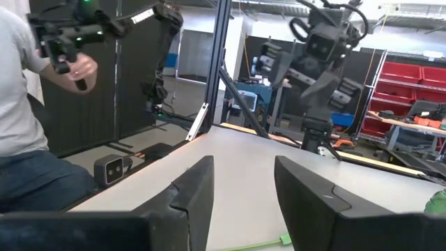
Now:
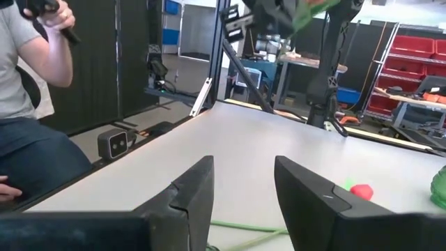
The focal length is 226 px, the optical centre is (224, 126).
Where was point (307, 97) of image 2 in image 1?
[302, 121]
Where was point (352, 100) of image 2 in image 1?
[346, 123]
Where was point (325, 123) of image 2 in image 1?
[319, 148]
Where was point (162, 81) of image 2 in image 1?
[160, 105]
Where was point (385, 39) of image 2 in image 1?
[375, 65]
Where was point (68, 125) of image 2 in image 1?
[63, 146]
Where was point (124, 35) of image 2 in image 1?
[124, 58]
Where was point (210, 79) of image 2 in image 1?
[206, 104]
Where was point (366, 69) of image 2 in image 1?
[358, 93]
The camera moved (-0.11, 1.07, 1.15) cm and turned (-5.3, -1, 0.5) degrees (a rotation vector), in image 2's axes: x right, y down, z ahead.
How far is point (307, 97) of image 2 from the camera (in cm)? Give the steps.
In image 1: (302, 121)
Lens distortion: small
With the camera's turn undone = (302, 121) rotated by (5.3, 1, -0.5) degrees = (307, 99)
Disparity in y = 99 − 97 = 2 px, too small to triangulate
Depth by eye ≈ 69.4 cm
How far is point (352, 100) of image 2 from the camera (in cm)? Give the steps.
In image 1: (346, 123)
Lens distortion: small
With the camera's turn undone = (346, 123) rotated by (5.3, 1, -0.5) degrees = (352, 101)
Disparity in y = 101 − 100 = 1 px, too small to triangulate
Depth by eye ≈ 357.0 cm
